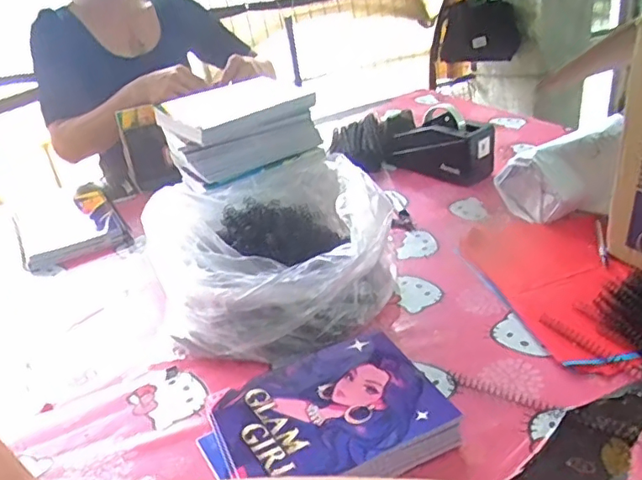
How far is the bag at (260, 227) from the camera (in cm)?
71.1
